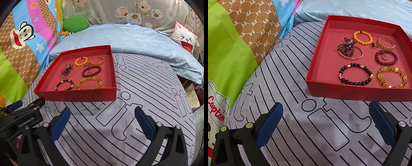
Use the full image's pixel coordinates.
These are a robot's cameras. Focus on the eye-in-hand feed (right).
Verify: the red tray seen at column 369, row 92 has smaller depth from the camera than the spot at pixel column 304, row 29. yes
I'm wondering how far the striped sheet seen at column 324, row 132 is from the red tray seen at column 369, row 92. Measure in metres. 0.091 metres
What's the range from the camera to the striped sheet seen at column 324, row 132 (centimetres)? 15.7 centimetres
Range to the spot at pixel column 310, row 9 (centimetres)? 34.5 centimetres
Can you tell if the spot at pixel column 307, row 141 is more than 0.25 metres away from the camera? no
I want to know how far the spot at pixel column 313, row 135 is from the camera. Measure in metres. 0.156 metres
